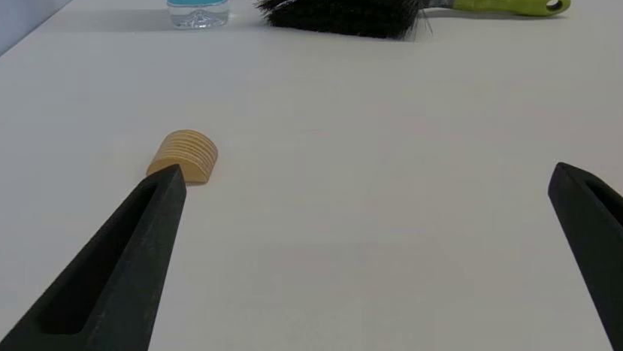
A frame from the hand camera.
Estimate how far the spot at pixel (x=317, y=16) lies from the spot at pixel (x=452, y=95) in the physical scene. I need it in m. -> Roughly 0.163 m in a straight line.
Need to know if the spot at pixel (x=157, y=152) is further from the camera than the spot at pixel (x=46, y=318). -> yes
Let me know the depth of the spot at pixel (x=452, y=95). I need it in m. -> It's about 0.363 m away.
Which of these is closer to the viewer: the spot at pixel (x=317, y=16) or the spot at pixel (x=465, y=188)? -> The closer one is the spot at pixel (x=465, y=188).
